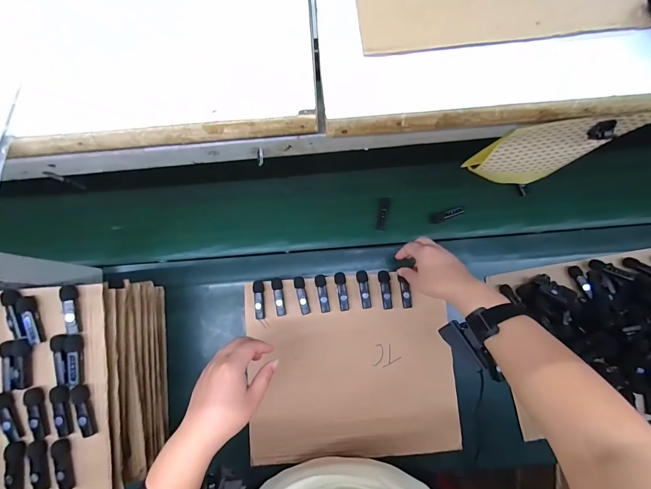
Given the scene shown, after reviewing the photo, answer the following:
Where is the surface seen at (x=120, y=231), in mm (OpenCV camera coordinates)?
(-419, -27, 663)

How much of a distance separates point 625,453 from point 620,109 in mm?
267

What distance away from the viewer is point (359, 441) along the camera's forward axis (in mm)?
531

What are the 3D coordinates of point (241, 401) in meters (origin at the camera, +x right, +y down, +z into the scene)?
(-0.094, 0.175, 0.362)

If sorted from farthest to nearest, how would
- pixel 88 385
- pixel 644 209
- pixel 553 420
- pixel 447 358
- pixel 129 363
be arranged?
pixel 644 209 → pixel 447 358 → pixel 129 363 → pixel 88 385 → pixel 553 420

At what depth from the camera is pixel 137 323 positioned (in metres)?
0.525

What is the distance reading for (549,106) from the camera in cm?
19.2

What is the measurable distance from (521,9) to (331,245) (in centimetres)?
50.0

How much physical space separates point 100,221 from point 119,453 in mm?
503

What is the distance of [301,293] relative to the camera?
0.564 metres

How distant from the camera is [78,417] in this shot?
0.424 m

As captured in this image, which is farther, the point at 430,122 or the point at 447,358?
the point at 447,358

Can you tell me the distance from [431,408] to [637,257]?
48.4 cm

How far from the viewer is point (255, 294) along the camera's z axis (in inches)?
22.26

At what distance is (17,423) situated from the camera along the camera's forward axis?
429 mm

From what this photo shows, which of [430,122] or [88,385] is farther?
[88,385]

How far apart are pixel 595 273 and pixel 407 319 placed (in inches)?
14.33

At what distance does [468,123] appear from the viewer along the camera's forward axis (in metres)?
0.199

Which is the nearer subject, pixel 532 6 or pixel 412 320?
pixel 532 6

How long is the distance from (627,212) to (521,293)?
0.975 feet

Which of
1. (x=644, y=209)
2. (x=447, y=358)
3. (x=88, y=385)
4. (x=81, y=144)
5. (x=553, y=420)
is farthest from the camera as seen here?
(x=644, y=209)

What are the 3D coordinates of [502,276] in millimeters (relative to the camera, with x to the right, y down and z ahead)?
(329, 60, 604)

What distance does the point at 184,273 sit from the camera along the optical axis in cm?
63.1
